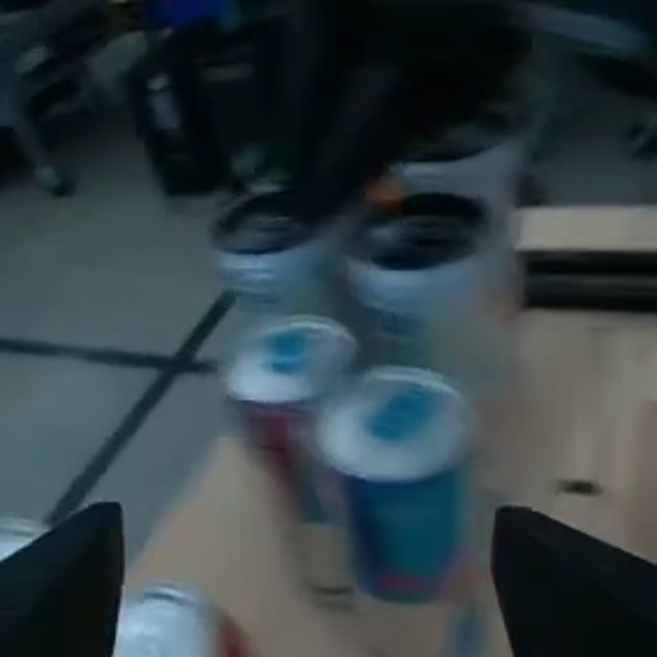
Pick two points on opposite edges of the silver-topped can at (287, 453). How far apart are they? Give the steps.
Real size ≈ 9.5 cm
Edge pixels: (286, 541), (291, 317)
Size in the image = √((291 - 286)² + (541 - 317)²) = 224 px
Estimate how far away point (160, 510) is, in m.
1.827
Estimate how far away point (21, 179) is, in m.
3.840
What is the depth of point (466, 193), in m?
0.332
